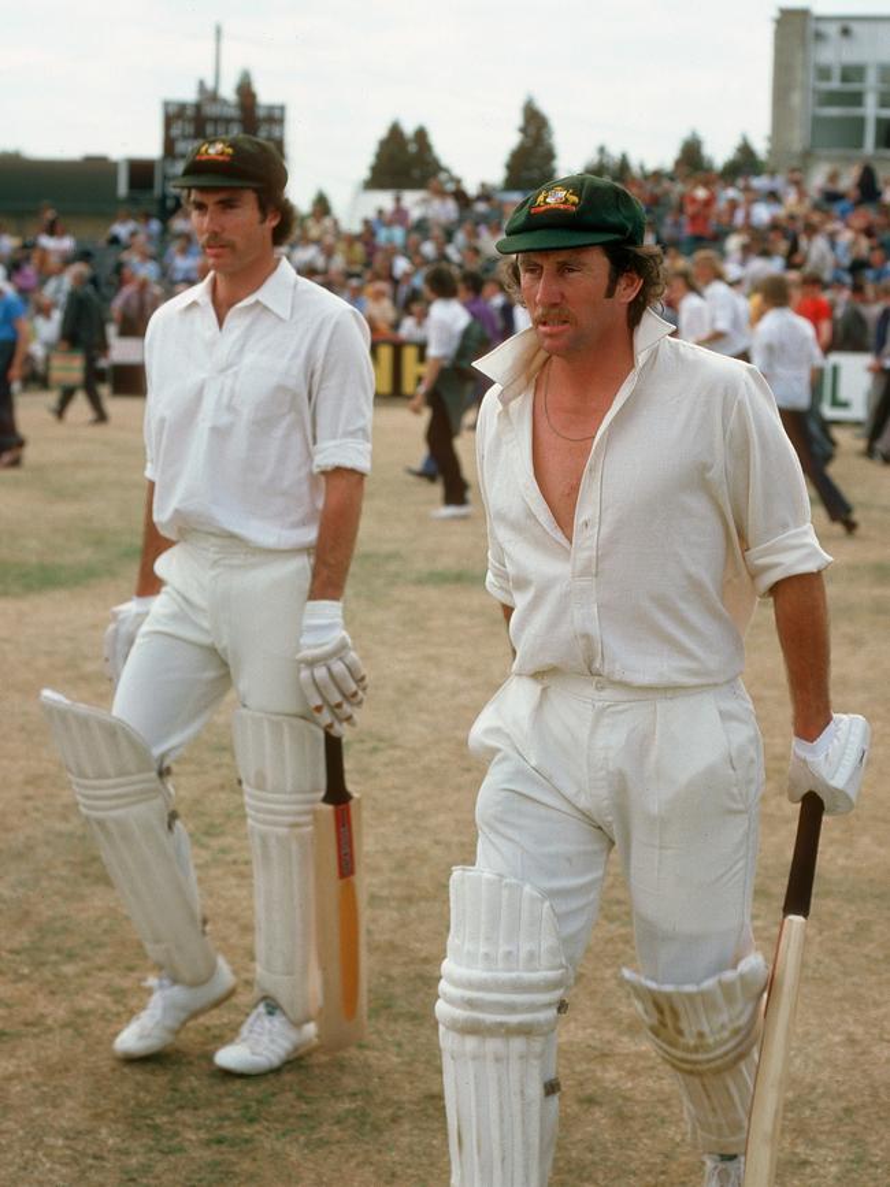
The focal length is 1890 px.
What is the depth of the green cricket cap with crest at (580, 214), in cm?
343.6
